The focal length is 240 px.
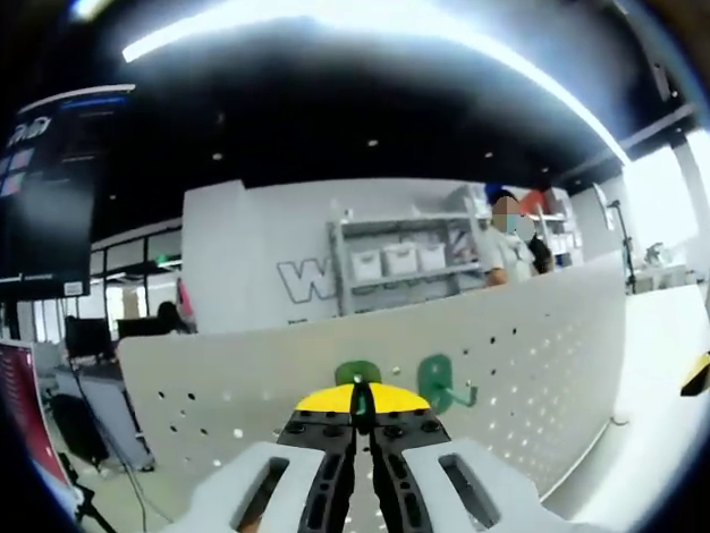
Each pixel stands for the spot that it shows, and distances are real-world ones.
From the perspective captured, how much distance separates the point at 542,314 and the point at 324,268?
2.52 m

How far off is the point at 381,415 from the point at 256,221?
9.175 feet

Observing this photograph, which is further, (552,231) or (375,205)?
(552,231)

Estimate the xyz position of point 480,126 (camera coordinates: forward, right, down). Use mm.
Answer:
(2111, 1402, -1587)

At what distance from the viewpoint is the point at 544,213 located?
3.33 metres

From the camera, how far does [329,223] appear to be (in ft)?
8.92

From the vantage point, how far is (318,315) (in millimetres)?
2555

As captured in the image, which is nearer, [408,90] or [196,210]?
[408,90]

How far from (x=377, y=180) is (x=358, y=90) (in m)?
1.34

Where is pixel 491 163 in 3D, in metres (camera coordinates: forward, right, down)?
(2.746, 1.893, -1.440)

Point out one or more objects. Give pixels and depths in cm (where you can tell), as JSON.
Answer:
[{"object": "person", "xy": [506, 238]}, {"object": "white pegboard plate", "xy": [523, 357], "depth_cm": 15.4}, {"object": "green hook", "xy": [357, 373], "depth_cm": 12.4}]

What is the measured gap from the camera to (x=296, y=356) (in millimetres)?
124

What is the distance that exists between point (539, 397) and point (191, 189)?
325.4cm

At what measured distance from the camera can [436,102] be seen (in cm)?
182.7

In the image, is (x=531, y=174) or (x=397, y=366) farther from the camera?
(x=531, y=174)

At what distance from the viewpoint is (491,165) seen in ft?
9.06

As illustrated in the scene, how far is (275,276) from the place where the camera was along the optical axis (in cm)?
252.9

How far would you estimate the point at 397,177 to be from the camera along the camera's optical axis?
2915mm
